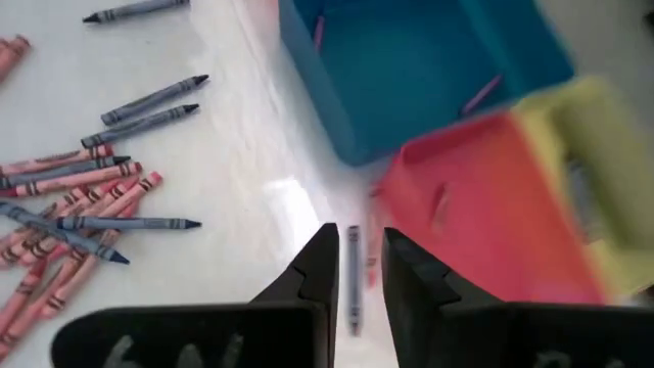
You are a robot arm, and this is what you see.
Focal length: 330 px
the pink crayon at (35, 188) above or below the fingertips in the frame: Above.
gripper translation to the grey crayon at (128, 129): Left by 17 centimeters, up by 1 centimeter, forward by 17 centimeters.
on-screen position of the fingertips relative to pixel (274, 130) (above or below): Below.
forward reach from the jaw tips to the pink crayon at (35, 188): 12 centimeters.
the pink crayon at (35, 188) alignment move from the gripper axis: In gripper coordinates, pointing the fingers straight at the pink crayon at (35, 188) calls for a shift of 22 centimeters to the left and 3 centimeters down.
